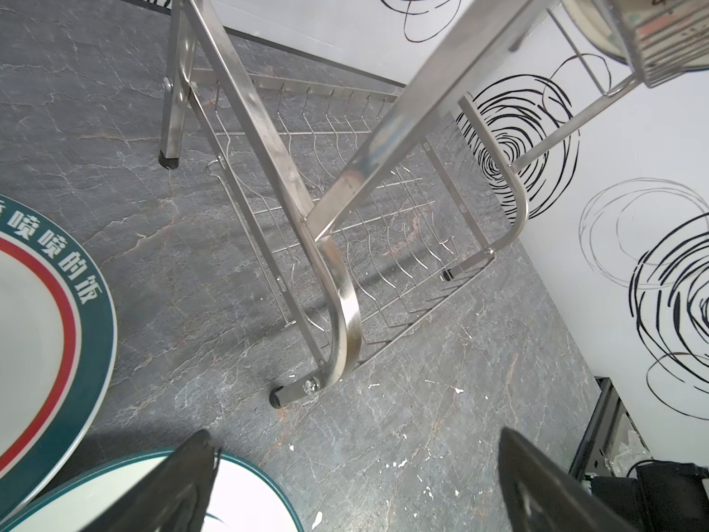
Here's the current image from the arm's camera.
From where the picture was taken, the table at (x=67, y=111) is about 25.8 cm away.
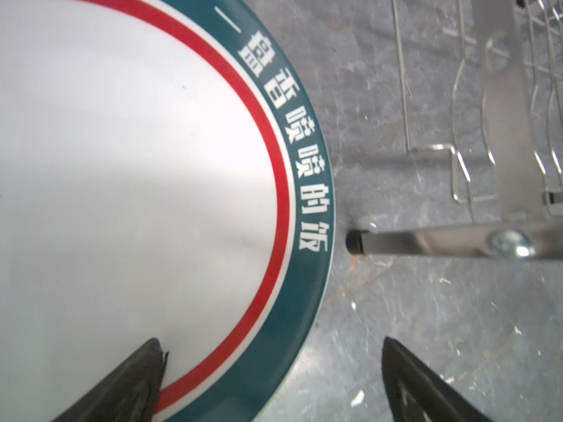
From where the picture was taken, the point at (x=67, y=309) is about 8.8 cm away.
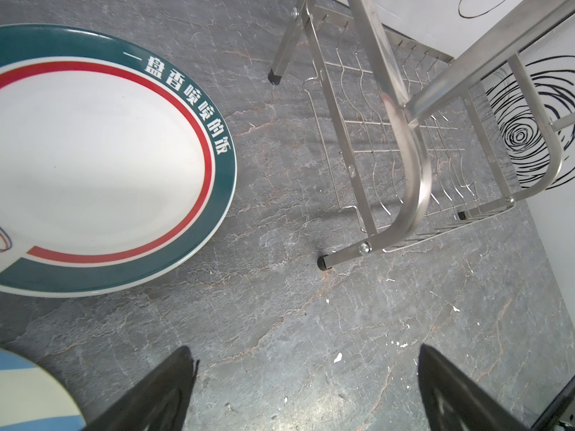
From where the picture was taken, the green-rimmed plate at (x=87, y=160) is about 20.5 cm away.
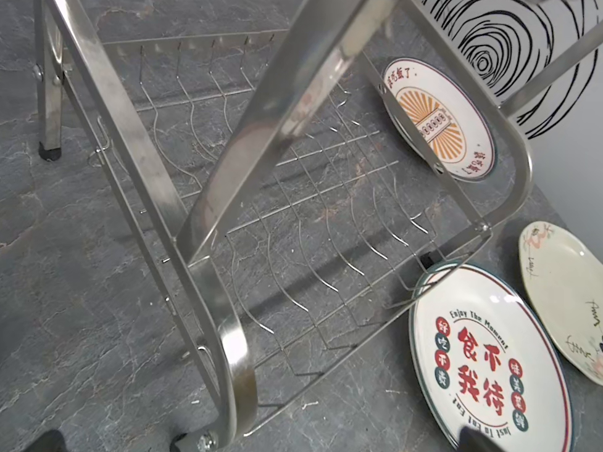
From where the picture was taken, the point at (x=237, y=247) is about 35.7 cm away.
